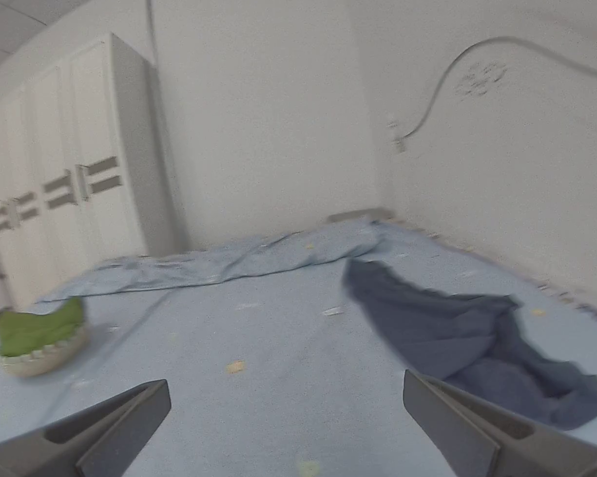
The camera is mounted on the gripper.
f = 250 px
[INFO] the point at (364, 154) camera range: 1854 millimetres
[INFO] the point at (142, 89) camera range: 1518 millimetres
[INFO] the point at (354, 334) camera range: 462 millimetres
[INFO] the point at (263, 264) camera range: 891 millimetres
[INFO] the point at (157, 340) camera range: 508 millimetres
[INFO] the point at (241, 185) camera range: 1845 millimetres
